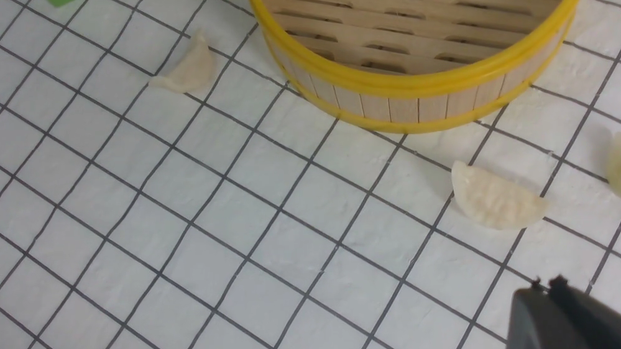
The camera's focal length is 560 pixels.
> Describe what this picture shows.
A round yellow-rimmed steamer-like basket sits on a white surface with a dark grid pattern, with pale half-moon pieces lying around it and a dark gripper part at the lower right corner.
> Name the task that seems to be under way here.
Possibly gathering the pale pieces into the basket
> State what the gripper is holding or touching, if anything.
Nothing that can be seen
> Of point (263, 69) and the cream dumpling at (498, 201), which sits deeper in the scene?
Point (263, 69)
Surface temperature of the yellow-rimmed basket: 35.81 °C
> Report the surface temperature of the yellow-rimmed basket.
The surface temperature of the yellow-rimmed basket is 35.81 °C.
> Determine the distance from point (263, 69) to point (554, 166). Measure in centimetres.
21.6 cm
